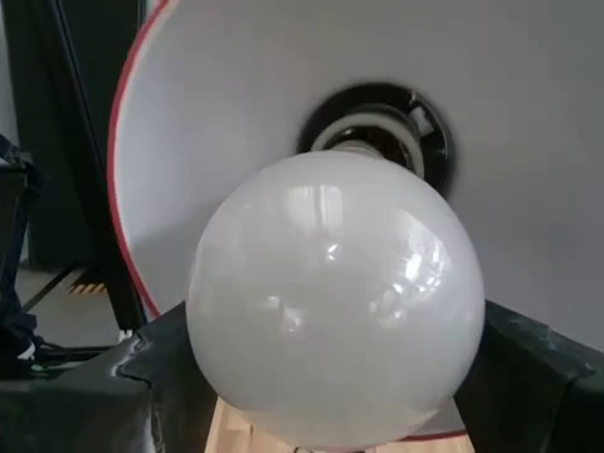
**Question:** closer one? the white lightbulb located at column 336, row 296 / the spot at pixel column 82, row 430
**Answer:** Should be the spot at pixel column 82, row 430.

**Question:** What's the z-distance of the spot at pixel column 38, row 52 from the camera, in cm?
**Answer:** About 48.4 cm.

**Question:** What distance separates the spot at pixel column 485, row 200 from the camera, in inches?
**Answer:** The spot at pixel column 485, row 200 sits about 5.0 in away.

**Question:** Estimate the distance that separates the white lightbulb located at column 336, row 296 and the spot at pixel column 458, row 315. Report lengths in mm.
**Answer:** 22 mm or so.

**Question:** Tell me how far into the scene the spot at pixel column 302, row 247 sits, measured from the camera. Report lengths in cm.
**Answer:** Maybe 6.9 cm.

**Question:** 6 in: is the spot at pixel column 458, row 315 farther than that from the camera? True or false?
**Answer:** false

